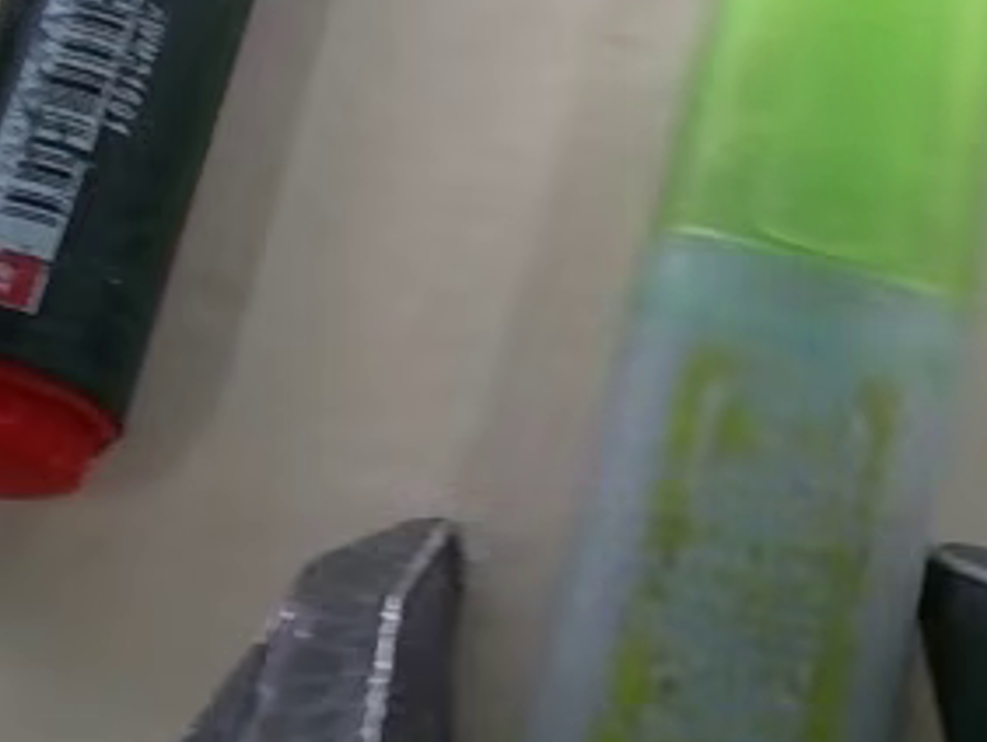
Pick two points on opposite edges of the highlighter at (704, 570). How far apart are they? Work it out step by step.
True span ≈ 2.2 cm
Edge pixels: (580, 539), (912, 624)
Apparent span = √((912 - 580)² + (624 - 539)²) = 343 px
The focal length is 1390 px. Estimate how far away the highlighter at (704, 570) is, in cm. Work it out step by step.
Depth = focal length · true span / apparent span = 1390 · 2.2 / 343 = 8.9 cm
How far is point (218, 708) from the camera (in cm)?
7.4
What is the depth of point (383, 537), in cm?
9.2
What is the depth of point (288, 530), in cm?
9.8
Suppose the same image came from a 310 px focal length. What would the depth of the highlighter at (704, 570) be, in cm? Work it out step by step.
Depth = focal length · true span / apparent span = 310 · 2.2 / 343 = 2.0 cm
